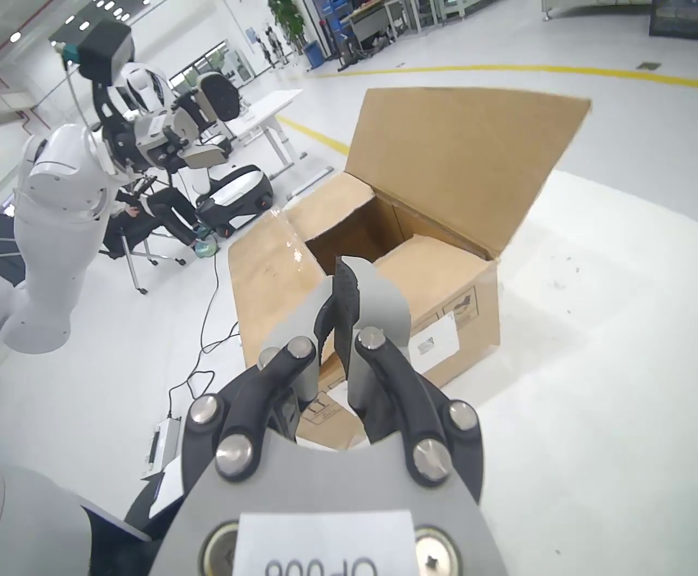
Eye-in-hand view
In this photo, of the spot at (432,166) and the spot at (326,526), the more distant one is the spot at (432,166).
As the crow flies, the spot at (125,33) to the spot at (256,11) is 746 cm.
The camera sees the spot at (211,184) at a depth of 222 cm.
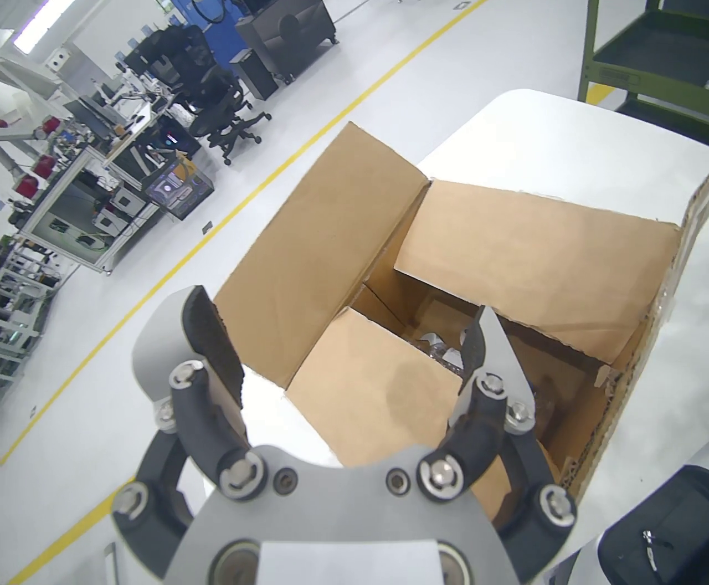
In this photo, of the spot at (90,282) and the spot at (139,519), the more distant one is the spot at (90,282).
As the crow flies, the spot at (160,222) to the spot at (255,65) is 203 cm.
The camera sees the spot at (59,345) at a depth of 280 cm.
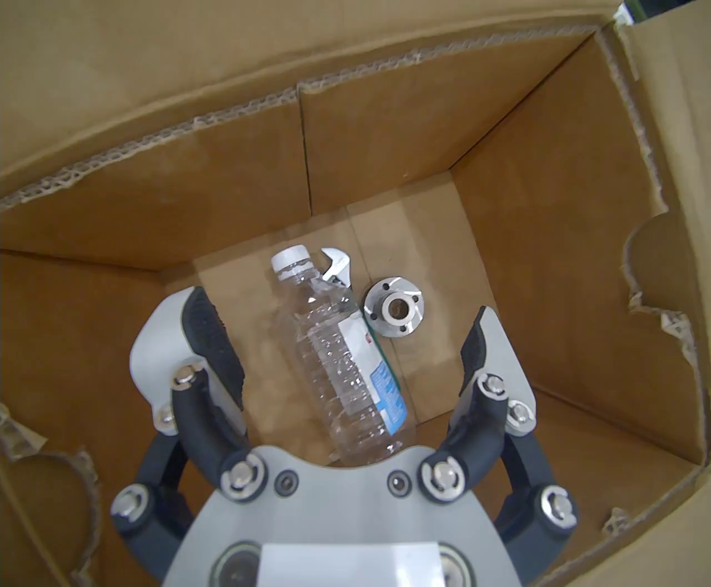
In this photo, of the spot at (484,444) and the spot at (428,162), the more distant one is the spot at (428,162).
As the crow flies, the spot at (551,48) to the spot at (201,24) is 16 cm.
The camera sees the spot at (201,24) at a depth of 8 cm.
